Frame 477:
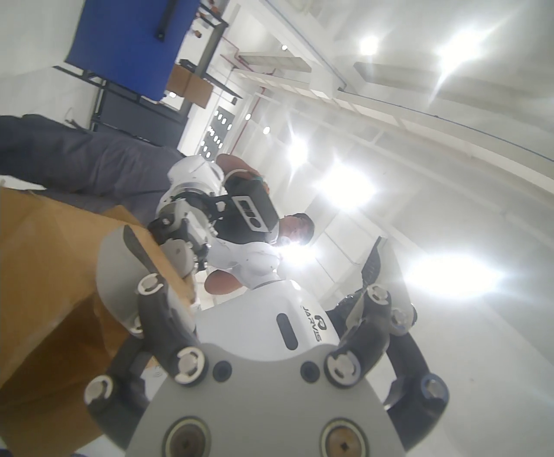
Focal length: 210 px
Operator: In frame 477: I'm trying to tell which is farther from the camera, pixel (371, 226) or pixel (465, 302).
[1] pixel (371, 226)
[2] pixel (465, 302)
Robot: [1]
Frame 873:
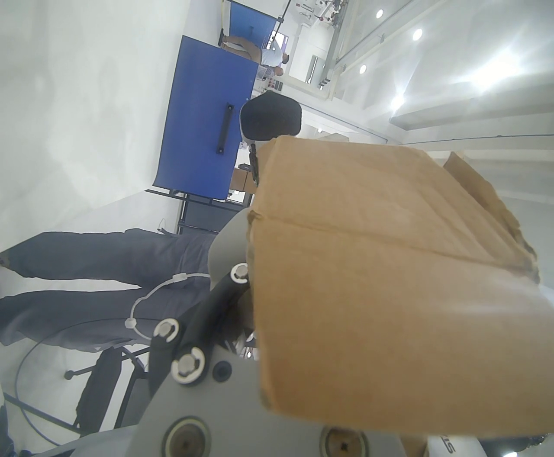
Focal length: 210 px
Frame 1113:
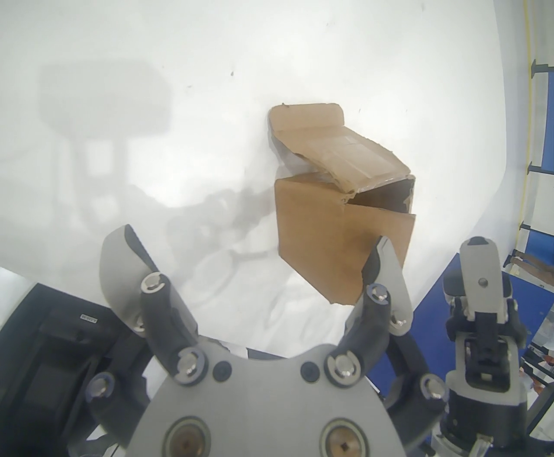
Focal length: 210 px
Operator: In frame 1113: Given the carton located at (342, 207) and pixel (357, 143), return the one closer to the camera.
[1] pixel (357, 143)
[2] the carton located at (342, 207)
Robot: [2]
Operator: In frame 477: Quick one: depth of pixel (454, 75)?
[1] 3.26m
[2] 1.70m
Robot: [1]
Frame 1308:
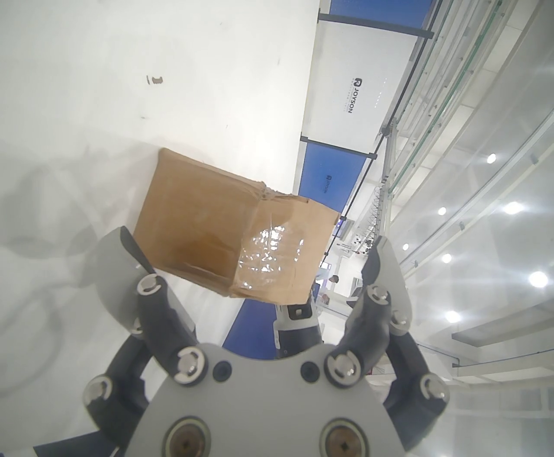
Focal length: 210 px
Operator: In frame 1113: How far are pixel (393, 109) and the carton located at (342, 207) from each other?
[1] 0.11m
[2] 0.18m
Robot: [2]
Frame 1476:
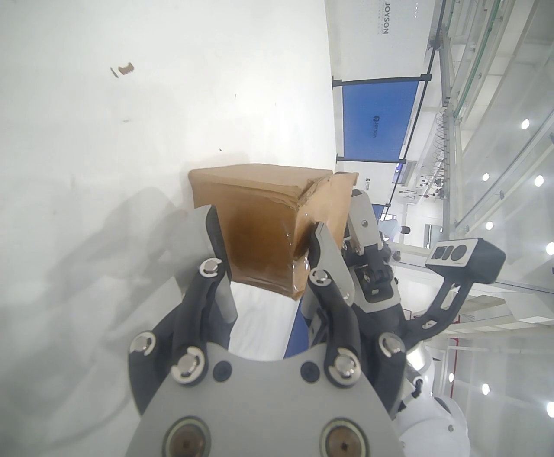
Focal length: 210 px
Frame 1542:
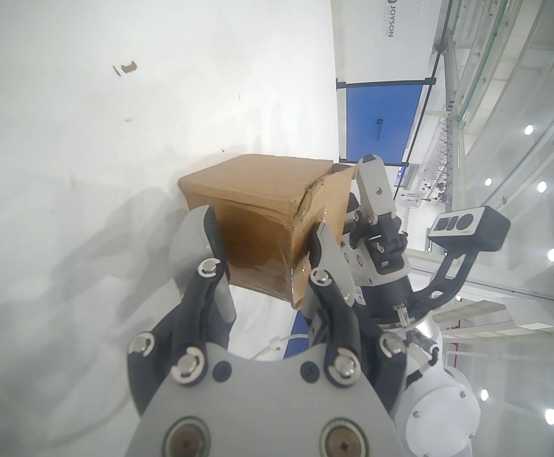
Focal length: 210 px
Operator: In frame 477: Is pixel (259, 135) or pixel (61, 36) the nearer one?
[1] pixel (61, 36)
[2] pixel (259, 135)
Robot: [1]
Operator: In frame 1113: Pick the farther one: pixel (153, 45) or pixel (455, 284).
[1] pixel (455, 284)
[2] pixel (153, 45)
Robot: [1]
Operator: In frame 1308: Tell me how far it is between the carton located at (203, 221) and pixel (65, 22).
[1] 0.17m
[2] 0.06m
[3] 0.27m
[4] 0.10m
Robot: [4]
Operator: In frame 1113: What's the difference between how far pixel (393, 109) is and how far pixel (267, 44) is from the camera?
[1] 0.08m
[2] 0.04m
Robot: [1]
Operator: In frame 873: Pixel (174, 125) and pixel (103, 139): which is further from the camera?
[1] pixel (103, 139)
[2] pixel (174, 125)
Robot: [2]
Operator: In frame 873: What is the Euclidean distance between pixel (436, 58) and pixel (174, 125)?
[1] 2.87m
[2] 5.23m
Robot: [2]
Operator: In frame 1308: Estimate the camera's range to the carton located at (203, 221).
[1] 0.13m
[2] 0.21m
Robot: [1]
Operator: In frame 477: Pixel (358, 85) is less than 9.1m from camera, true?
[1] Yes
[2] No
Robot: [1]
